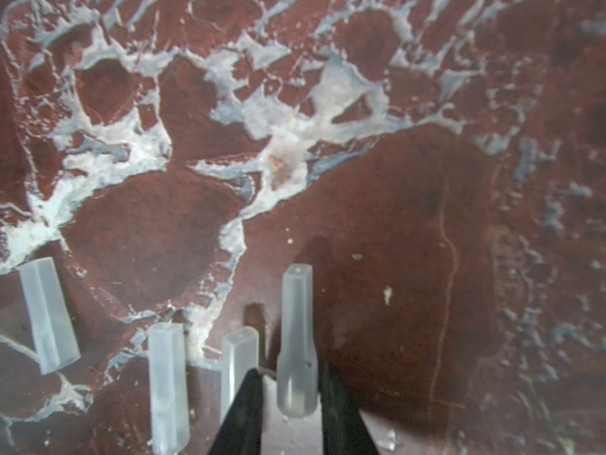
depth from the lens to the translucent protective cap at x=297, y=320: 8.9 centimetres.
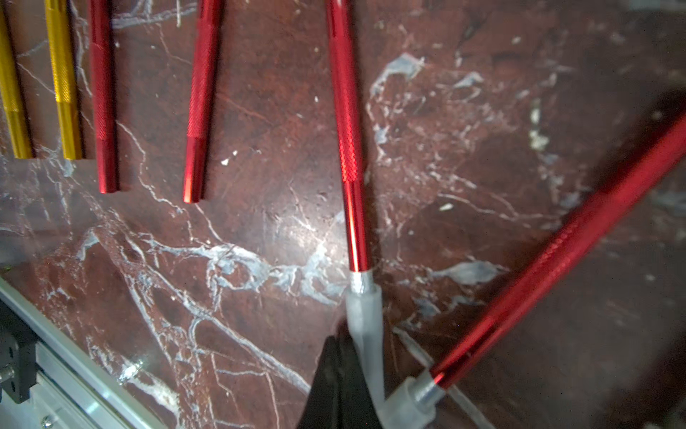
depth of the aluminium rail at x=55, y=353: 19.1 centimetres.
